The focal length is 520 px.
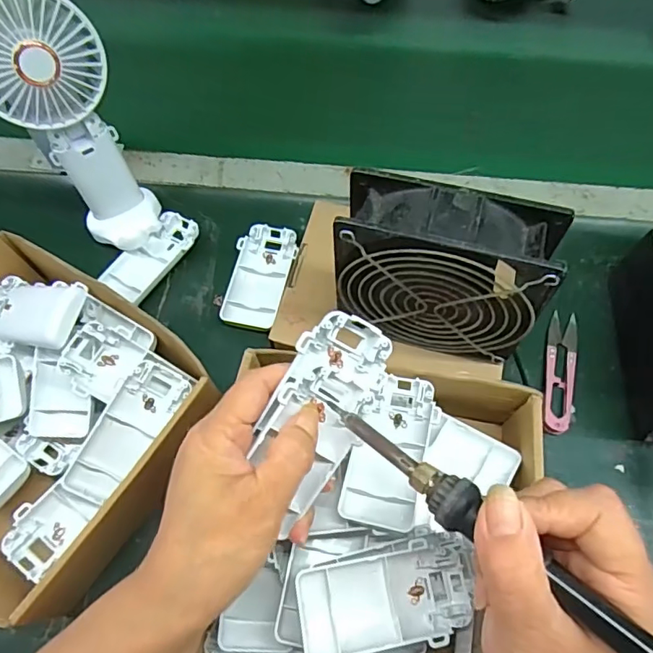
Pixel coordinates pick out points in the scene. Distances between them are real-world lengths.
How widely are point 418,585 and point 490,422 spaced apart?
13.4cm

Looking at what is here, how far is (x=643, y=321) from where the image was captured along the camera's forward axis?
0.40 m

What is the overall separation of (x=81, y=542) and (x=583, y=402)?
359 millimetres

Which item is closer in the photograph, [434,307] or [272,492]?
[272,492]

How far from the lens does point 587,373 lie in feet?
1.35

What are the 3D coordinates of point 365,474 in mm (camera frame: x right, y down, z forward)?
(23, 90, 316)

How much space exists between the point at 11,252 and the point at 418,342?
0.31 m

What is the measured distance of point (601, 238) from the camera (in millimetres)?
460

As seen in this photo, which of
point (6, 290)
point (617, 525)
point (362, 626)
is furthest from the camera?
point (6, 290)

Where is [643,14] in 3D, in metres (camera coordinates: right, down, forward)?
(0.365, -0.360, 0.601)

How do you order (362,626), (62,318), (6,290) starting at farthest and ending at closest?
(6,290)
(62,318)
(362,626)

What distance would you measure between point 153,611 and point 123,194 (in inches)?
13.03

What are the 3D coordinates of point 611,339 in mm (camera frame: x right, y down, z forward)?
(231, 11, 423)

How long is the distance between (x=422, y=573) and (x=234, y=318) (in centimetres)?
23.1

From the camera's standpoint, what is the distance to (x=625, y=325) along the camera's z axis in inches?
16.29

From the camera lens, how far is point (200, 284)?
17.60 inches

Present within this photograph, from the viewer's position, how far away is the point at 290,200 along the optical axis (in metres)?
0.48

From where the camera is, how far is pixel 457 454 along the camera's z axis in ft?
1.12

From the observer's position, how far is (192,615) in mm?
234

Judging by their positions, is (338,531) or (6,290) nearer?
(338,531)

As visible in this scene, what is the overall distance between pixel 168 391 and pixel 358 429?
167 millimetres

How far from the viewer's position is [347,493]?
312 mm

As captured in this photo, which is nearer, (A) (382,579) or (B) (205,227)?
(A) (382,579)
